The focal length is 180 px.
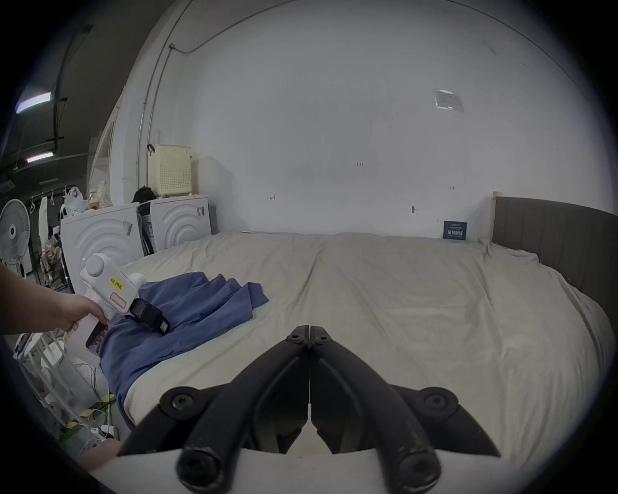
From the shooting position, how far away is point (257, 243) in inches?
36.69

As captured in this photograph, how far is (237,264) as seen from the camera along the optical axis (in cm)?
64.4

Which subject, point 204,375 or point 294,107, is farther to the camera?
point 294,107

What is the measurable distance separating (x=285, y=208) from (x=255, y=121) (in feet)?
2.545

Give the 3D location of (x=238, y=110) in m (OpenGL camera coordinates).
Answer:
(-0.607, 1.179, -1.212)

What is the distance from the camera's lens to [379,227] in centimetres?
110.9

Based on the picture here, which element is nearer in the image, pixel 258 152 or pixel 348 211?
pixel 348 211

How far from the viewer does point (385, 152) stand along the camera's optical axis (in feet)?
3.211

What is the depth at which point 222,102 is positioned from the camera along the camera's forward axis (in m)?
1.234

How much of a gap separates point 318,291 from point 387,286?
0.181 m

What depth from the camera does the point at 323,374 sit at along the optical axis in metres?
0.074

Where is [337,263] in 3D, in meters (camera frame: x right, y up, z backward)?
(0.099, -0.055, -0.620)

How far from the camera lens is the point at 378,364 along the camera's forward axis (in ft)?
0.732

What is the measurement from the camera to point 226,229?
1.542 meters

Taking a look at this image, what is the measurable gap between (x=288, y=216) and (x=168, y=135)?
6.291 ft

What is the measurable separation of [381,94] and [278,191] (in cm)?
101.1

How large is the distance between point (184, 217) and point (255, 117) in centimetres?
95.7

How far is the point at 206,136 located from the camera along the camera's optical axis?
1.388 m

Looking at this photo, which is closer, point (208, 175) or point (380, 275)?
point (380, 275)

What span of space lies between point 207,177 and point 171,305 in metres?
1.515

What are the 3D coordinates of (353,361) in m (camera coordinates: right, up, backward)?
(0.020, -0.051, -0.070)

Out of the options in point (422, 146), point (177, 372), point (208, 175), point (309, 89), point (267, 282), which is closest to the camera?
point (177, 372)

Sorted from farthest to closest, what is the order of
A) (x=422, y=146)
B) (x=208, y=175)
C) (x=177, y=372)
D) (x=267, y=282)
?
(x=208, y=175), (x=422, y=146), (x=267, y=282), (x=177, y=372)
